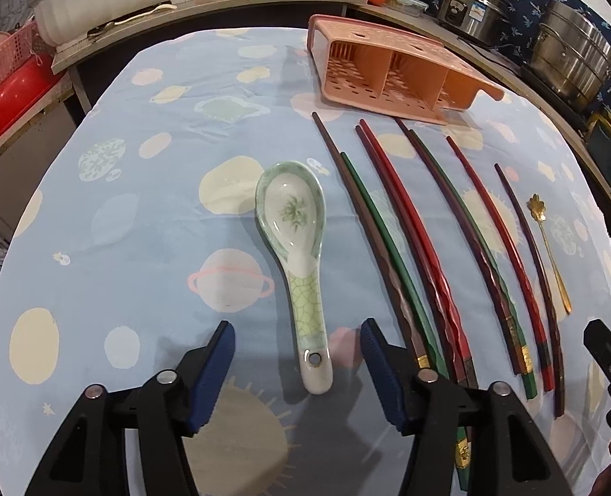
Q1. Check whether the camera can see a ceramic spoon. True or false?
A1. True.

